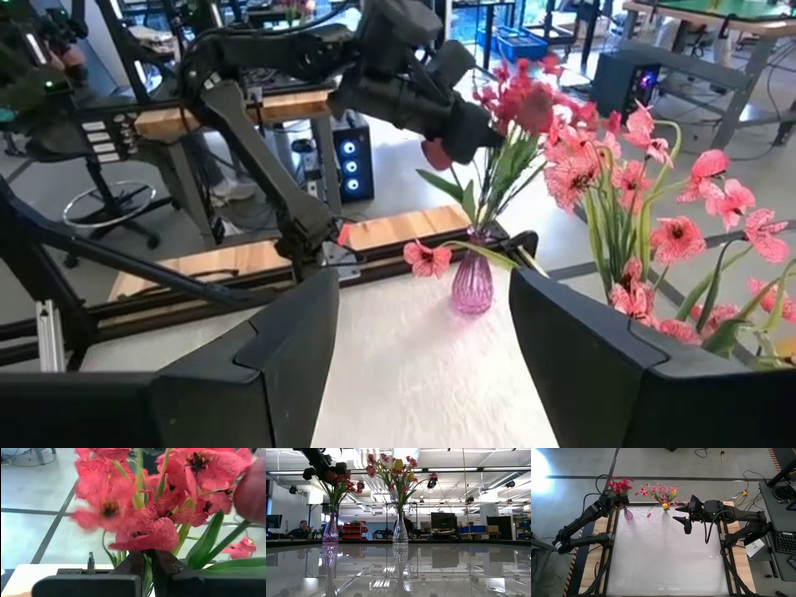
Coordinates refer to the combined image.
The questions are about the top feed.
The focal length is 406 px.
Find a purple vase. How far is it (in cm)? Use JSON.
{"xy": [472, 281], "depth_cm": 67.1}
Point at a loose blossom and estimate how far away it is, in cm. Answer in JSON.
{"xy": [429, 257], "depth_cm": 30.5}
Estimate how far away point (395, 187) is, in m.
2.642
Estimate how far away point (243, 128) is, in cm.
59.2
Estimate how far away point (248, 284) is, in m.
0.728
